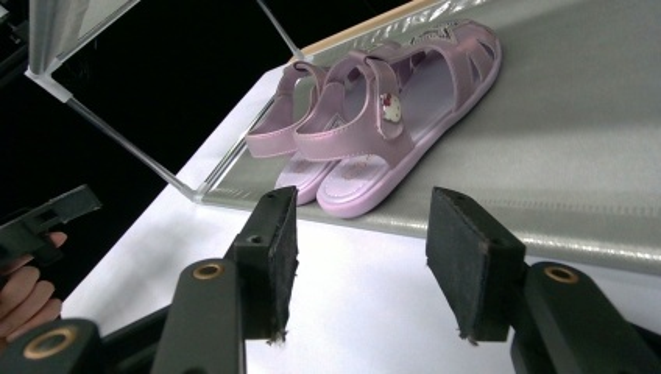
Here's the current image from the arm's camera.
the shelved sandal at 432,78 observed depth	24.8 cm
object width the shelved sandal at 432,78	7.8 cm
